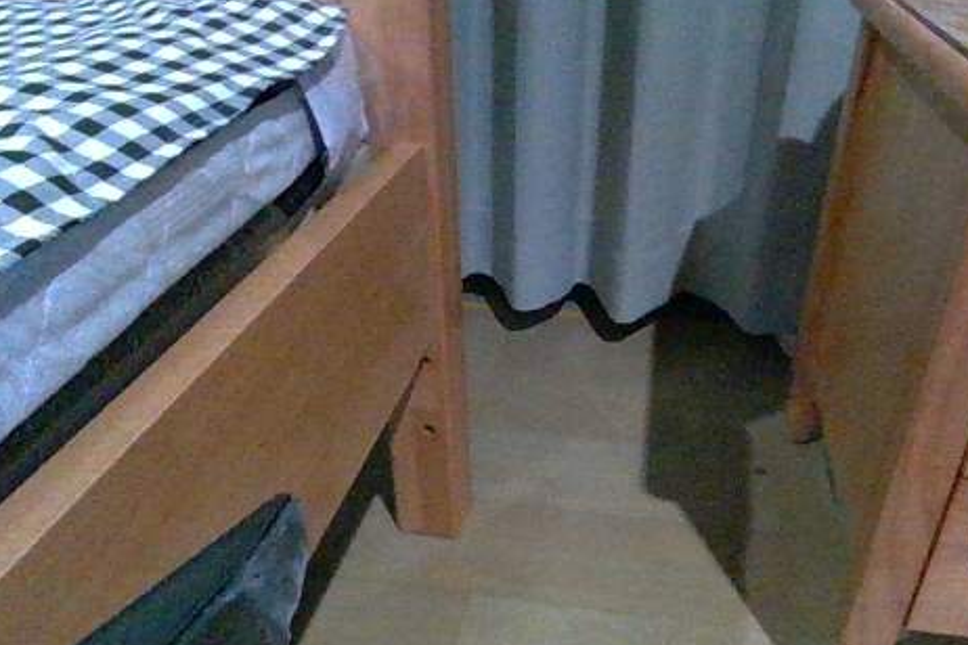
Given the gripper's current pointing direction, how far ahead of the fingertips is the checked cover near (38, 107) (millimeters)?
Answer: The approach depth from the fingertips to the checked cover near (38, 107) is about 249 millimeters.
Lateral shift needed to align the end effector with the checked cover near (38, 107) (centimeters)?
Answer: The arm's lateral step to align the jaws with the checked cover near (38, 107) is 21.1 centimeters to the left.
